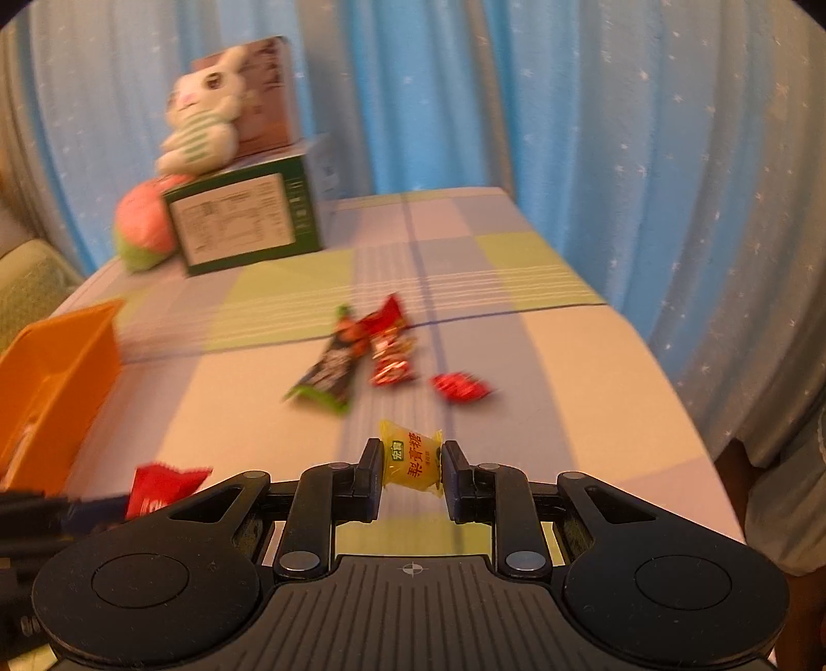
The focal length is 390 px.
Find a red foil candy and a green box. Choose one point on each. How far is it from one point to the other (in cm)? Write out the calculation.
Red foil candy: pixel (460, 387), depth ≈ 25.1 cm
Green box: pixel (268, 206), depth ≈ 42.2 cm
Gap in the image plane ≈ 28.9 cm
Depth gap = 42.2 - 25.1 = 17.1 cm
Distance = √(gap in the image plane² + depth gap²) = √(28.9² + 17.1²) = 33.6 cm
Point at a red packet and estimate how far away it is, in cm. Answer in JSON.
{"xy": [159, 485], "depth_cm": 15.6}
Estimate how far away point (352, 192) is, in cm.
67.0
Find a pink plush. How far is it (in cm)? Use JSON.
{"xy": [142, 218], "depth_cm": 45.0}
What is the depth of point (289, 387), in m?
0.289
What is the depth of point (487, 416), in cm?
25.1
